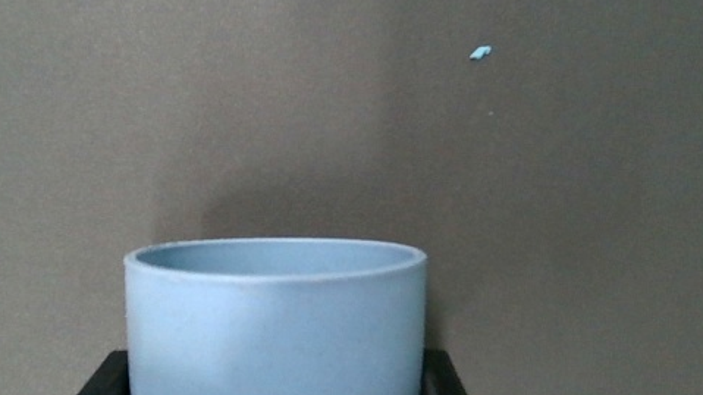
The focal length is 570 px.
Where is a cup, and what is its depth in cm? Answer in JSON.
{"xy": [276, 345], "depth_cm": 11.6}
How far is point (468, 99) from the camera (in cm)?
18.8
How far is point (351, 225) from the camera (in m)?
0.184
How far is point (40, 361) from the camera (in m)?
0.179
